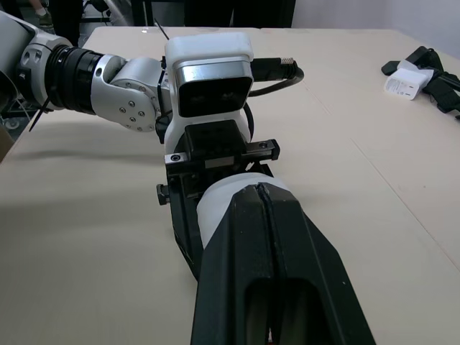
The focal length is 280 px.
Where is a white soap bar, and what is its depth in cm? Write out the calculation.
Location: (405, 83)
Edges: (401, 95), (409, 70)
Apparent span = sqrt((409 - 401)^2 + (95 - 70)^2) = 26 px
Physical span: about 4.1 cm
Depth = focal length * physical span / apparent span = 280 * 4.1 / 26 = 44.2 cm
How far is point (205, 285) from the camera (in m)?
0.06
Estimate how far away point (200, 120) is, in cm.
17.6
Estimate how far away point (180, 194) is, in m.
0.17
